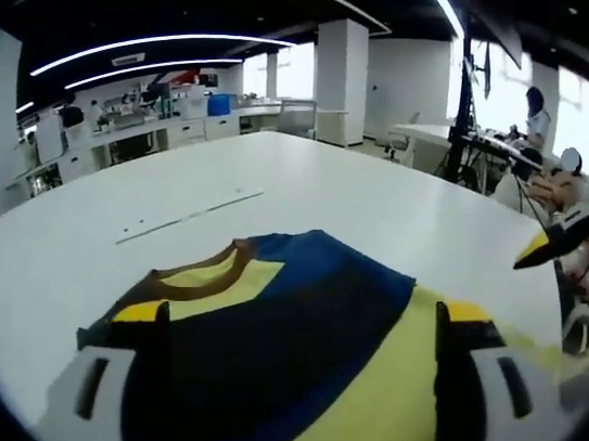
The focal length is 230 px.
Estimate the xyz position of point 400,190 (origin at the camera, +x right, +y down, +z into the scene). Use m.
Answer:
(0.233, -0.065, 0.463)

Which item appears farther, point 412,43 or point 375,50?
point 375,50

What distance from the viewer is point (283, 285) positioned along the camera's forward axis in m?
0.230

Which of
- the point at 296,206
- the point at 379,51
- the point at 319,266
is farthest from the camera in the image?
the point at 379,51

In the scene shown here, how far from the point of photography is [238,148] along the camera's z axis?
75.2cm

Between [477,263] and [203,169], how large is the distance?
629mm

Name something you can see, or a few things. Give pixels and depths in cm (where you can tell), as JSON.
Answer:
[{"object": "pillar", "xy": [342, 79], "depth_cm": 330.4}, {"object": "folded garment", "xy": [268, 355], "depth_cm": 16.0}, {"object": "seated person", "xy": [537, 117]}, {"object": "t-shirt", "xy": [376, 420]}, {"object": "white table", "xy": [301, 182], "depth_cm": 48.4}]

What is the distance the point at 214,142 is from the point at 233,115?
1.563 meters

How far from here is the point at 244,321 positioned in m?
0.189

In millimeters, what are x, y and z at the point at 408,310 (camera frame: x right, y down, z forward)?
(112, 91, 196)

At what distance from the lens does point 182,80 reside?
4.975 metres

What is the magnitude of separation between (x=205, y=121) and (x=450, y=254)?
2.298 metres

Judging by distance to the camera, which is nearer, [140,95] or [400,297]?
[400,297]

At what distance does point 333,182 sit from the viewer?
0.491m

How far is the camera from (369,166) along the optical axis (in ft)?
1.967

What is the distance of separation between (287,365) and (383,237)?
0.224m

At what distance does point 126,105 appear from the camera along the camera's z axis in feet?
12.584

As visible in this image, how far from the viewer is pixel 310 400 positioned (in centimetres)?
12.8
